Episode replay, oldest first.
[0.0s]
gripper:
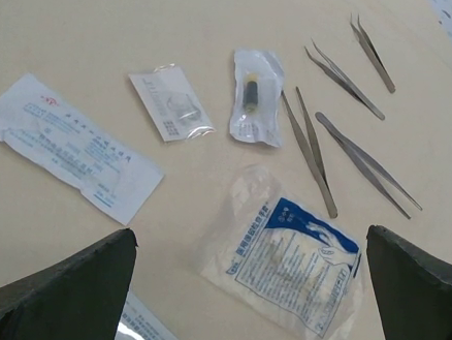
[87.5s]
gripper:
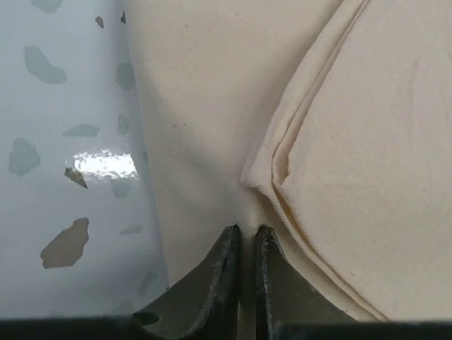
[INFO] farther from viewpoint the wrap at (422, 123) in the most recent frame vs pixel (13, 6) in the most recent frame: the wrap at (422, 123) in the most recent frame
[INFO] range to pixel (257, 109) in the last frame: 7 in
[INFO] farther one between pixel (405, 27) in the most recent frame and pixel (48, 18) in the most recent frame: pixel (405, 27) in the most recent frame
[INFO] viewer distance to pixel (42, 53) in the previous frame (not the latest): 12 in
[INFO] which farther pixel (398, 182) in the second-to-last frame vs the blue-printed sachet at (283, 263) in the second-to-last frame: pixel (398, 182) in the second-to-last frame
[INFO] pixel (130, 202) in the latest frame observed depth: 7 in
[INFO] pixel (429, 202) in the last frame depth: 8 in
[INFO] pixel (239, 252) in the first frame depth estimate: 11 in
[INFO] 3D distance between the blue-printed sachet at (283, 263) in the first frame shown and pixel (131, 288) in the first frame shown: 4 in
